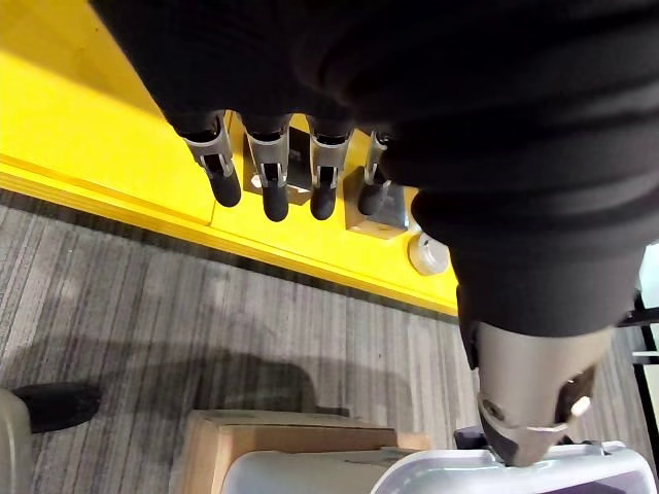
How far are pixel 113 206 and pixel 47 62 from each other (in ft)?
0.58

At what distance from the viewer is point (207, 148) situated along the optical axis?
124 millimetres

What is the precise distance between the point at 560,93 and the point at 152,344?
0.60 meters

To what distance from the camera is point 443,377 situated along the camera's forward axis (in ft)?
2.81

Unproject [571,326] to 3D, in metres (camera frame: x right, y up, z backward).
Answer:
(0.052, -0.015, -0.070)

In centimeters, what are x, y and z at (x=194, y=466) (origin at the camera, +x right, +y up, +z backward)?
(-20.6, -30.2, -45.4)

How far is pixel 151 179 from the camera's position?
0.39 metres

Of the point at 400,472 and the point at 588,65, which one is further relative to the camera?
the point at 400,472

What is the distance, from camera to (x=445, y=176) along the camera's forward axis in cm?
6.2

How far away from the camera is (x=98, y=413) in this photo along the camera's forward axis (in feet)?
1.51

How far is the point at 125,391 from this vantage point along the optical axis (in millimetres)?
482

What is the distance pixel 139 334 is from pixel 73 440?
0.518 feet

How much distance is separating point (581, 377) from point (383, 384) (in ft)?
2.34

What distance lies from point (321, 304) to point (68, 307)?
439 mm

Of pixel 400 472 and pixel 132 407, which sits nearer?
pixel 400 472

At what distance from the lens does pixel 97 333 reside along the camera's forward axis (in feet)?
1.59

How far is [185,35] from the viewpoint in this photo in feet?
0.21

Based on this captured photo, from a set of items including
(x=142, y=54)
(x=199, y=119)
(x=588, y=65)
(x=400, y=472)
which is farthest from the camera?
(x=400, y=472)

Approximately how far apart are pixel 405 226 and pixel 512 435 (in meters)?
0.44

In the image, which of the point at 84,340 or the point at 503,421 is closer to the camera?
the point at 503,421

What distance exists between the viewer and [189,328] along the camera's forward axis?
21.67 inches

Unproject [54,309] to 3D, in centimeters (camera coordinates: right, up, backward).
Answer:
(-41.8, -7.7, -46.5)

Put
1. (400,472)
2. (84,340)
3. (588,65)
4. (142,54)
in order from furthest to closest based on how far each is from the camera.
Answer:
1. (84,340)
2. (400,472)
3. (142,54)
4. (588,65)
